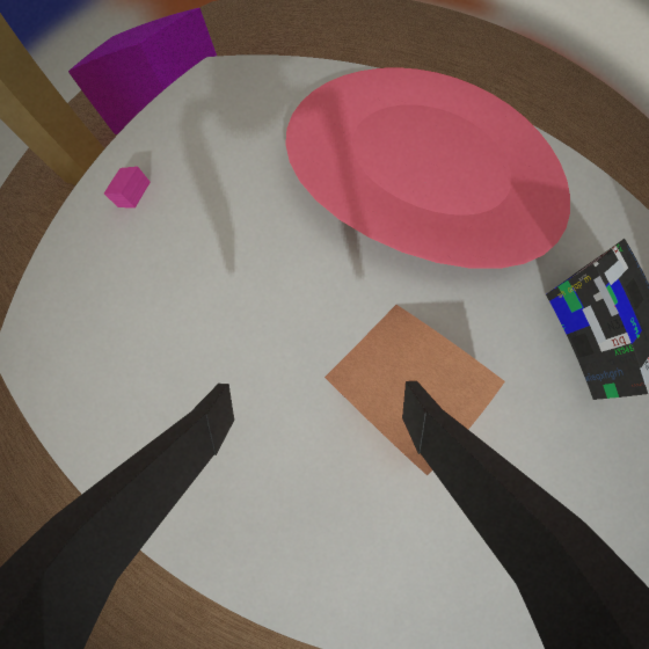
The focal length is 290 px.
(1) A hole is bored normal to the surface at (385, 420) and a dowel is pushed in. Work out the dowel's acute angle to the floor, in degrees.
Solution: 67°
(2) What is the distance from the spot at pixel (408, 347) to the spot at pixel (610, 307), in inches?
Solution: 5.5 inches
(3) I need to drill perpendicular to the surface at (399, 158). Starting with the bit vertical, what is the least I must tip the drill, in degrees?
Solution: 0°
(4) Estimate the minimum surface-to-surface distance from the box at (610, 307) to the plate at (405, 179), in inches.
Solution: 1.0 inches
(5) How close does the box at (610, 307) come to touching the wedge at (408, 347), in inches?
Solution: 3.5 inches
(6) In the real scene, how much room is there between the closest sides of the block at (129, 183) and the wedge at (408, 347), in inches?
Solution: 9.5 inches
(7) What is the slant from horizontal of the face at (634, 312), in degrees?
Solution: 0°
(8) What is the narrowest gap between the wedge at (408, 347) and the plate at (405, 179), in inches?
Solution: 1.4 inches
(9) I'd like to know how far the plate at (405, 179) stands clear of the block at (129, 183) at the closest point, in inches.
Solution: 5.8 inches
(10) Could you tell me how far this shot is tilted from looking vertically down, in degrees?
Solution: 15°
